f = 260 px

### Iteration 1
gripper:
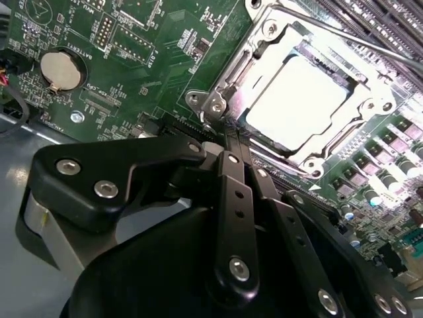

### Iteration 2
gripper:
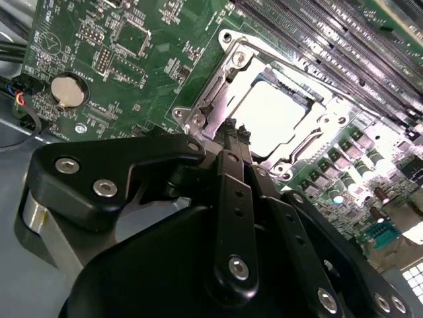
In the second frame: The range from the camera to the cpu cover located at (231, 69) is 0.156 meters.
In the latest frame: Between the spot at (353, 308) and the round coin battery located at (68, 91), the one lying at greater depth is the round coin battery located at (68, 91).
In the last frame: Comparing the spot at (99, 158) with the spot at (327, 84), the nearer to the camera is the spot at (99, 158).
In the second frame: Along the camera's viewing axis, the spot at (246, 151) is 0.139 meters out.
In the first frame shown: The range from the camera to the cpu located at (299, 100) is 0.138 meters.
